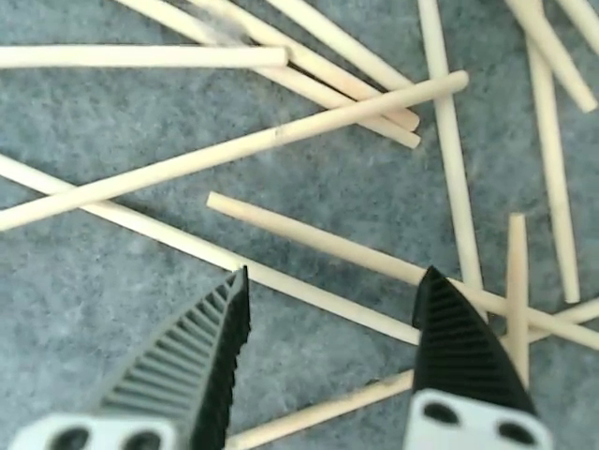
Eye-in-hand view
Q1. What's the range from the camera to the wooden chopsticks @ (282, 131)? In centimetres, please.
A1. 13.8 cm, roughly.

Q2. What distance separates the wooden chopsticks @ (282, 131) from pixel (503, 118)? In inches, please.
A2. Best guess: 3.1 in.

